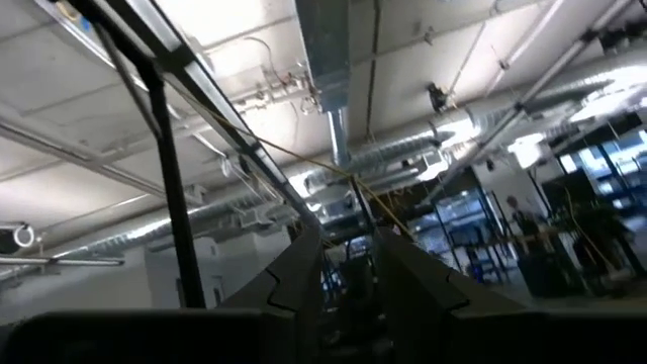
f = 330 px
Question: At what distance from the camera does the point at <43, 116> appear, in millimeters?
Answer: Close to 2684 mm.

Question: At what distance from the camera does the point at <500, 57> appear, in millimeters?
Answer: Close to 3678 mm.

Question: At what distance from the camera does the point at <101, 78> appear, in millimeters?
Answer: Close to 2547 mm.

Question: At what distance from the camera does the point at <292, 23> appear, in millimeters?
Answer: Close to 2543 mm.

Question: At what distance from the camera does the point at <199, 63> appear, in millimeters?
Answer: Close to 1714 mm.

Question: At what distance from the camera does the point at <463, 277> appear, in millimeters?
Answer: Close to 70 mm.

